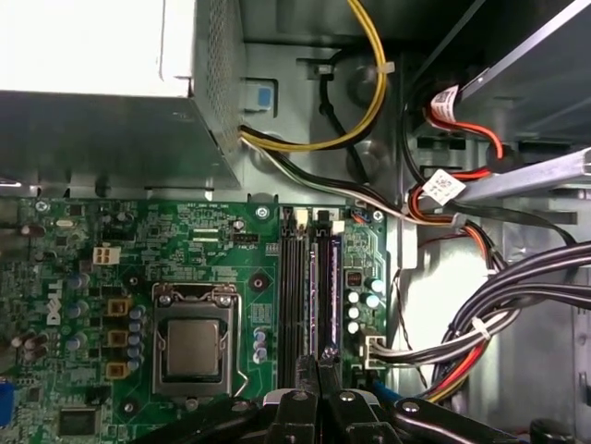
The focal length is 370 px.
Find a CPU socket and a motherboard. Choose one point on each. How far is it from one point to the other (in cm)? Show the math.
CPU socket: at (198, 319), depth: about 21.7 cm
Motherboard: at (149, 310), depth: about 21.9 cm
Difference across the image: about 3.0 cm
Depth difference = 21.9 - 21.7 = 0.2 cm
Distance = sqrt(difference across the image^2 + depth difference^2) = sqrt(3.0^2 + 0.2^2) = 3.0 cm
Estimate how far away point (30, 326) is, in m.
0.216
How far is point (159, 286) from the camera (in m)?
0.218
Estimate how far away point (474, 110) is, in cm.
19.0
